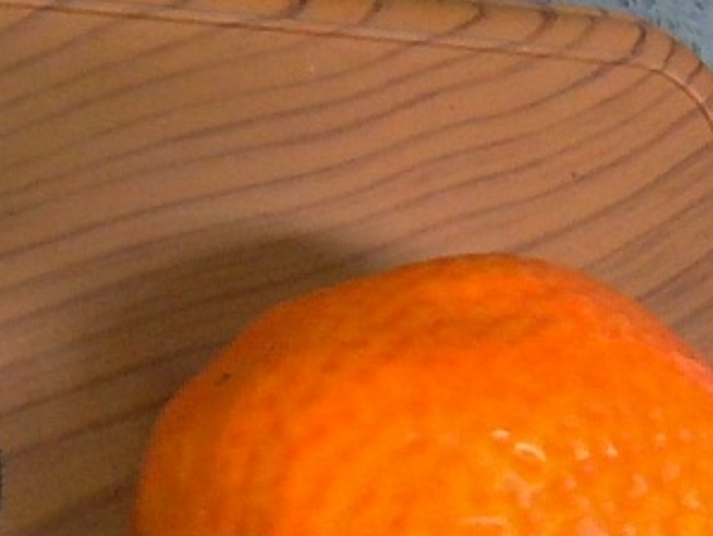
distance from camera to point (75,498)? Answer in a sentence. Measured from the camera, point (75,498) is 13.4 centimeters away.
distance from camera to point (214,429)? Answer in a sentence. Measured from the camera, point (214,429) is 9.3 centimeters away.
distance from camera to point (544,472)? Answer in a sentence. Measured from the camera, point (544,472) is 8.2 centimeters away.
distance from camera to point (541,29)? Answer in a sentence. Measured from the camera, point (541,29) is 18.0 centimeters away.
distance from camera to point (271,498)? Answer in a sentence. Measured from the camera, point (271,498) is 8.4 centimeters away.
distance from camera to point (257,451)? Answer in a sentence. Measured from the camera, point (257,451) is 8.8 centimeters away.
